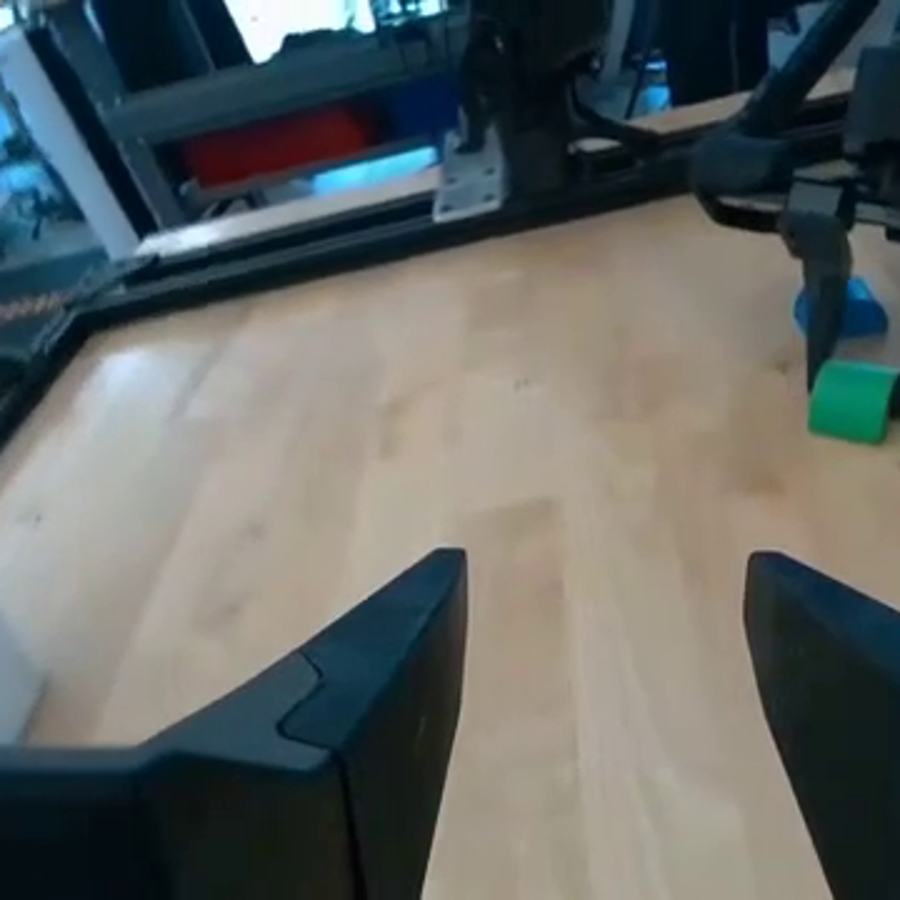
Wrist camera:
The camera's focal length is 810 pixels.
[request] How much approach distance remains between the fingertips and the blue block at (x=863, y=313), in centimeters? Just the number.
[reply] 29.4
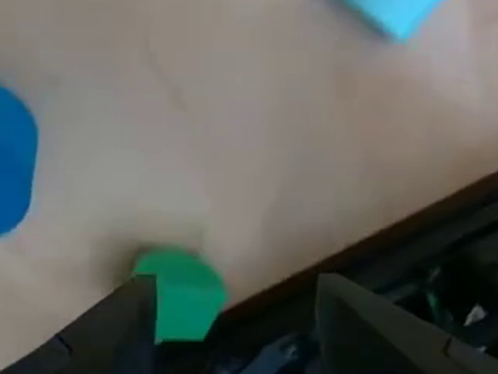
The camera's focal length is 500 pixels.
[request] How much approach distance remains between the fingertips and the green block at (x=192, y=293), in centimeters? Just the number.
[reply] 7.1
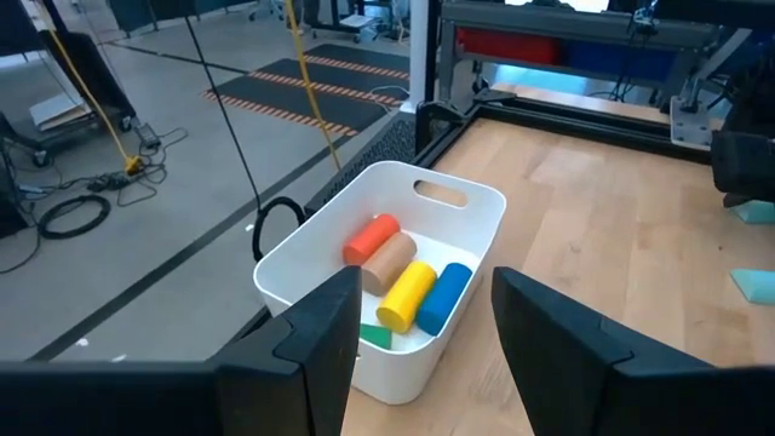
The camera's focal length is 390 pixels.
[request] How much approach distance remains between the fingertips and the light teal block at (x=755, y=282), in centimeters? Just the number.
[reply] 21.8
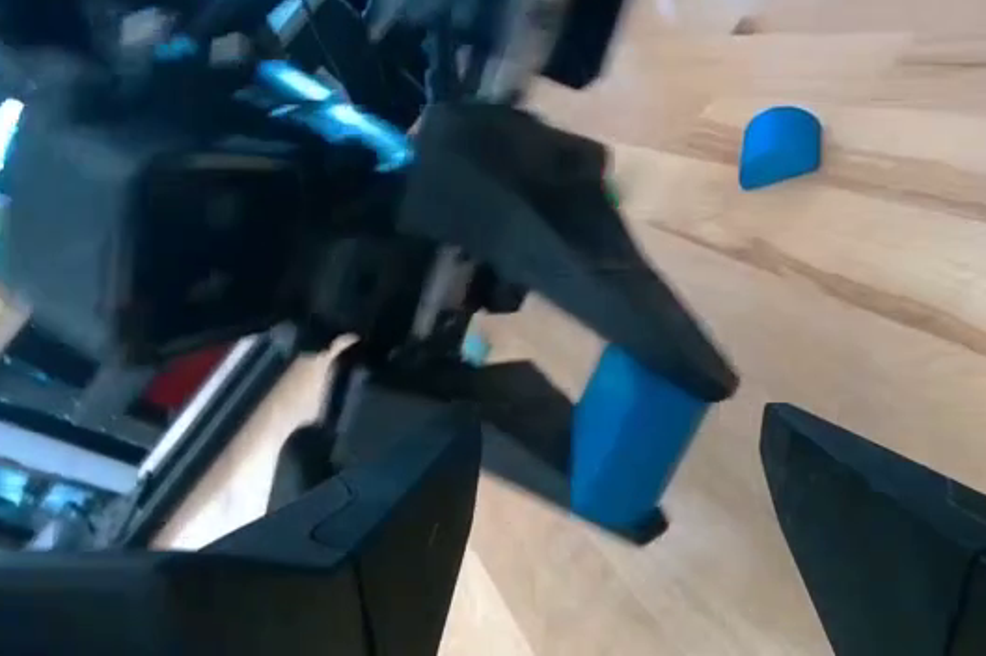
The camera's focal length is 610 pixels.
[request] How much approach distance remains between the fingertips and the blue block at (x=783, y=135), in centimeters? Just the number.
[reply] 19.9
